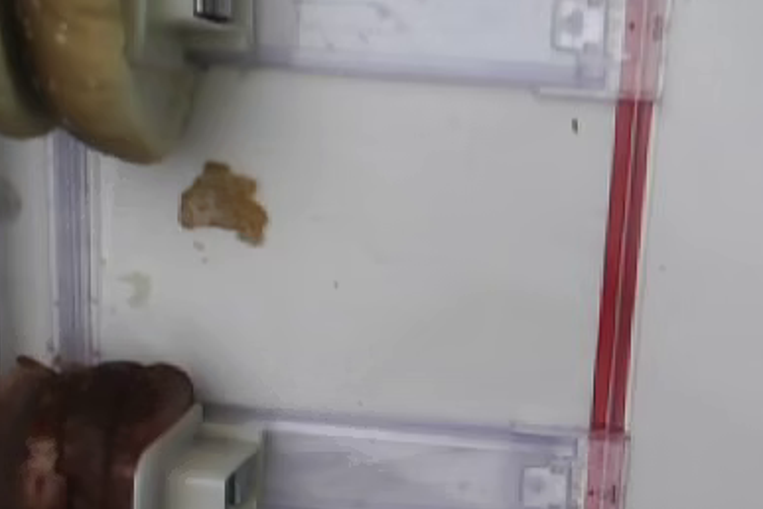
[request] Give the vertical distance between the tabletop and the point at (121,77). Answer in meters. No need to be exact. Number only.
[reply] 0.07
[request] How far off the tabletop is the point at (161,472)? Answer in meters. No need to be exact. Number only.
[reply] 0.05
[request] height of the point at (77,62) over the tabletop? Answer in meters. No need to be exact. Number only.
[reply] 0.07
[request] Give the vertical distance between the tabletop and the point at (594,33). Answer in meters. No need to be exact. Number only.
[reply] 0.00
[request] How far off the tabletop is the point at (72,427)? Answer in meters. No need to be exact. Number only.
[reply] 0.05
